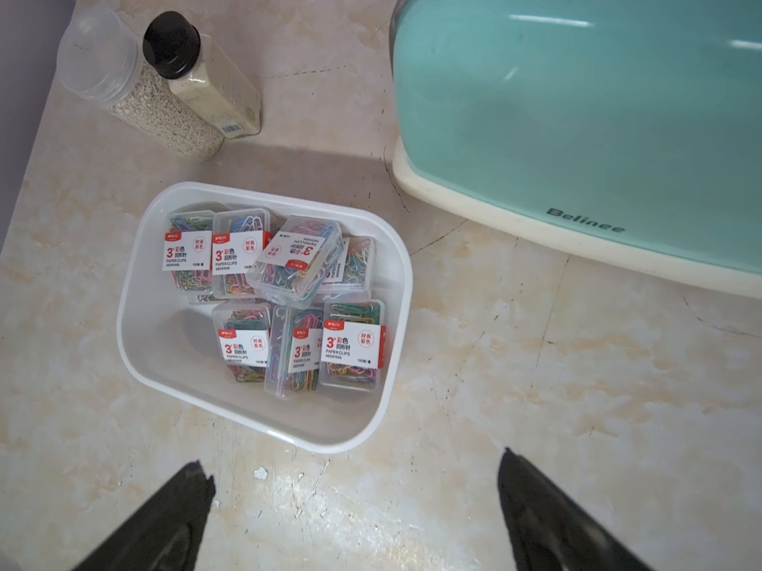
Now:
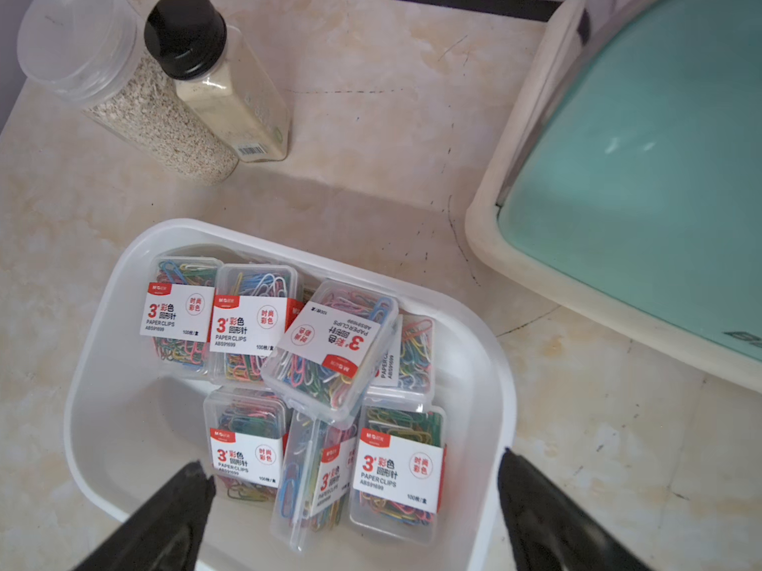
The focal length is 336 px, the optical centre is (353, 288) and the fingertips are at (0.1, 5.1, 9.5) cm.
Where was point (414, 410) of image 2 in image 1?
[360, 302]
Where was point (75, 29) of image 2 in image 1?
[95, 51]
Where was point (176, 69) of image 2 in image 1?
[168, 71]
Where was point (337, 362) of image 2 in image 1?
[295, 263]
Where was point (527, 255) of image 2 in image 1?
[428, 180]
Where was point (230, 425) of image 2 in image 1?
[232, 326]
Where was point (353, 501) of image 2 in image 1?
[322, 370]
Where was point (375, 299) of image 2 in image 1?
[324, 225]
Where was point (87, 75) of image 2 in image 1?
[108, 83]
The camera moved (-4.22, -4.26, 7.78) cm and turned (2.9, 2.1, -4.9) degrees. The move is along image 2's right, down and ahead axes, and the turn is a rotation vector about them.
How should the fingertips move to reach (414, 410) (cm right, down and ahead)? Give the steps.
In image 1: (360, 302)
Lens distortion: small
Corrected for the turn = (360, 302) rotated by (-2.9, -2.1, 4.9) degrees = (346, 319)
Disparity in y = 319 - 410 = -91 px
Pixels from centre = 319 - 288 = 31 px
Depth = (focal length × move down - pixels from centre × move ahead) / disparity = (336 × (-4.26) - 31 × 7.78) / (-91) = (-1431.36 - 241.18) / (-91) = -1672.54 / (-91) = 18.4 cm
Right of the camera ≈ 3.4 cm
Down from the camera ≈ 6.2 cm
From the fingertips = (right, down, depth) - fingertips = (3.4, 6.2, 18.4) - (0.1, 5.1, 9.5) = (3.3, 1.1, 8.9) cm
Would closing now pinch that exact spot? no
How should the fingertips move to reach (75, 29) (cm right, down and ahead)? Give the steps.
In image 1: (95, 51)
Lens distortion: small, but non-square pixels can throw off triangulation
Depth ≈ 17.7 cm
Right of the camera ≈ -14.7 cm
Down from the camera ≈ -12.7 cm
From the fingertips = (right, down, depth) - fingertips = (-14.7, -12.7, 17.7) - (0.1, 5.1, 9.5) = (-14.8, -17.8, 8.2) cm
Would closing now pinch that exact spot? no
